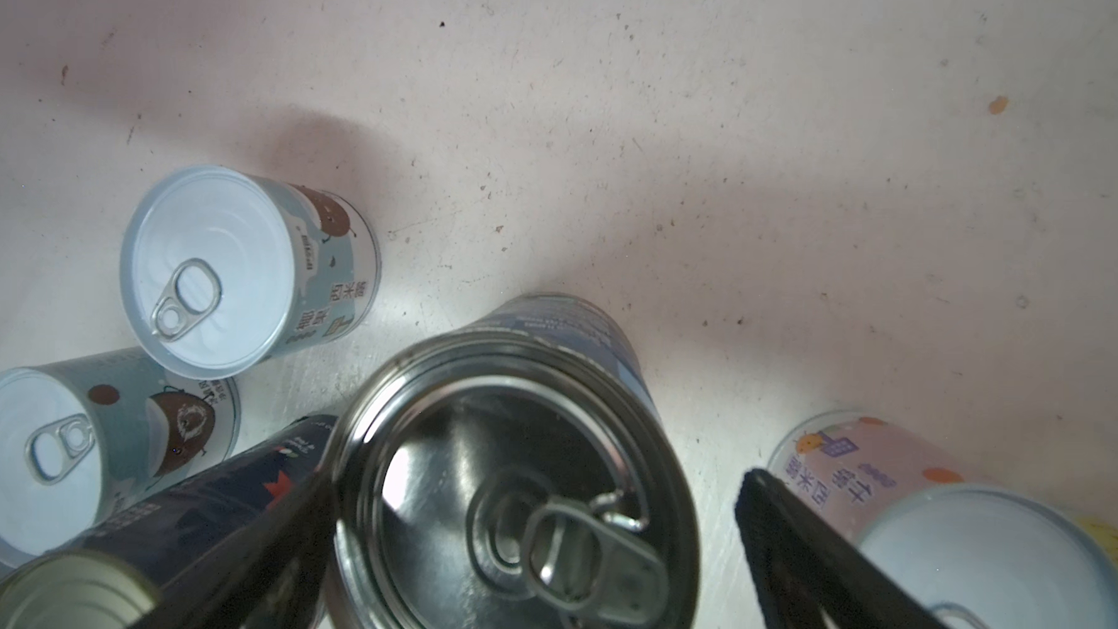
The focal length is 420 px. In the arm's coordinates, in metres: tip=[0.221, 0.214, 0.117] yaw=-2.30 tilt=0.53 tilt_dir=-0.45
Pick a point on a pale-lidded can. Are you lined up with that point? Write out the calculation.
Pale-lidded can: at (248, 256)
Going straight down, the gripper lands at: (531, 493)
Error right in the picture ≈ -0.114 m
Error up in the picture ≈ 0.051 m
Picture right, in the arm's axes = (cos(yaw), sin(yaw)) = (cos(-2.30), sin(-2.30)) = (-0.666, -0.746)
Picture up, in the arm's axes = (-sin(yaw), cos(yaw)) = (0.746, -0.666)
Move = error right × picture right + error up × picture up = -0.114 × (-0.666, -0.746) + 0.051 × (0.746, -0.666) = (0.114, 0.051) m
New position = tip + move = (0.221, 0.214) + (0.114, 0.051) = (0.335, 0.265) m
Length of the move = √(0.114² + 0.051²) = 0.125 m
Lined up (within 0.02 m)? 0.125 ≥ 0.02, so no
